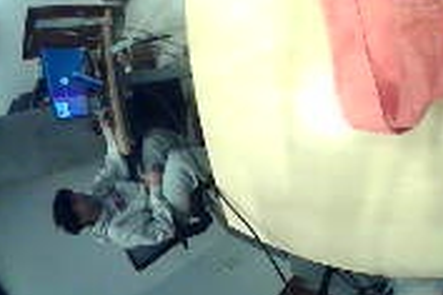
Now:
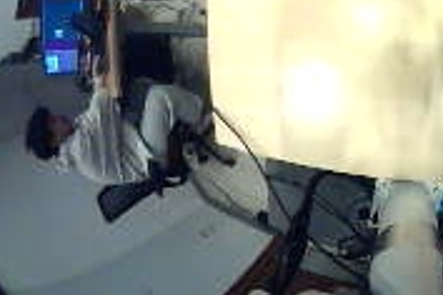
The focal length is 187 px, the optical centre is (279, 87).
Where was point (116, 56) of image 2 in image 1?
[120, 114]
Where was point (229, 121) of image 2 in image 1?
[236, 212]
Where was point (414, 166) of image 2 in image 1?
[427, 269]
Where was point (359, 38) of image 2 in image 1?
[377, 165]
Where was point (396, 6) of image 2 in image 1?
[430, 125]
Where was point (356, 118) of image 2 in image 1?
[370, 238]
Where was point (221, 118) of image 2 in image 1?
[228, 209]
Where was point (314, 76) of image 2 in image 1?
[322, 196]
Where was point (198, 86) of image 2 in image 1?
hidden
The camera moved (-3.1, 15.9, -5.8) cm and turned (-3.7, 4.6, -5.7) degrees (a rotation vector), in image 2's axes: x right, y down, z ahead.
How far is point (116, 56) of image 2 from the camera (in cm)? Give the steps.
Match in image 1: (120, 114)
Lens distortion: too large to triangulate
Estimated depth ≈ 74.3 cm
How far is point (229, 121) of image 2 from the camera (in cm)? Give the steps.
Match in image 1: (236, 212)
Lens distortion: too large to triangulate
Estimated depth ≈ 41.8 cm
